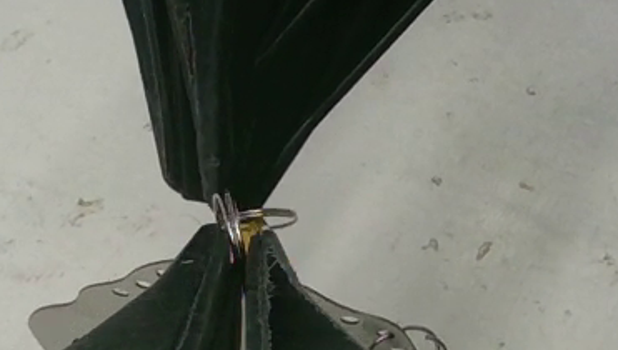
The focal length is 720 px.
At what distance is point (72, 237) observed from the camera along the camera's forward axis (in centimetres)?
37.8

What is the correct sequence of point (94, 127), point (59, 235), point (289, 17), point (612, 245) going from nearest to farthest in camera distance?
point (289, 17) < point (612, 245) < point (59, 235) < point (94, 127)

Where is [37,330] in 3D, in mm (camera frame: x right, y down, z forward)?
(-134, 77, 348)

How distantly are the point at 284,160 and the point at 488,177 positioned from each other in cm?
23.1

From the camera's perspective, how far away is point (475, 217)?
0.36 metres

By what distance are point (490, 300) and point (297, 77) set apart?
21.1cm

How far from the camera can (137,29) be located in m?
0.16

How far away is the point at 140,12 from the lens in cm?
15.4

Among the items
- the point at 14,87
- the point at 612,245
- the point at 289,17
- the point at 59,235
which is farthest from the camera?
the point at 14,87

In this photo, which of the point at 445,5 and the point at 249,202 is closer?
the point at 249,202

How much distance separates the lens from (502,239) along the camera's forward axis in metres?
0.35

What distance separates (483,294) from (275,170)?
203 millimetres

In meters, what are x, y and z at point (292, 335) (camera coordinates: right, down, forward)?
(-0.002, 0.020, 0.088)

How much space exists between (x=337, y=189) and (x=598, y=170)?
12.9cm

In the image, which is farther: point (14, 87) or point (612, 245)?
point (14, 87)

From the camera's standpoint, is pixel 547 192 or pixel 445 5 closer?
pixel 547 192

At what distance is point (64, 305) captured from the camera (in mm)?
354

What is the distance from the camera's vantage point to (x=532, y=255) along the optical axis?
342 millimetres

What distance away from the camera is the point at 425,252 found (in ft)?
1.15

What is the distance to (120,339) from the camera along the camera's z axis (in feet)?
0.28

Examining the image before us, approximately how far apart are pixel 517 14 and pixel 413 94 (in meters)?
0.09

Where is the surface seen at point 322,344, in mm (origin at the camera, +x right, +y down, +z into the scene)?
(1, 20, 86)
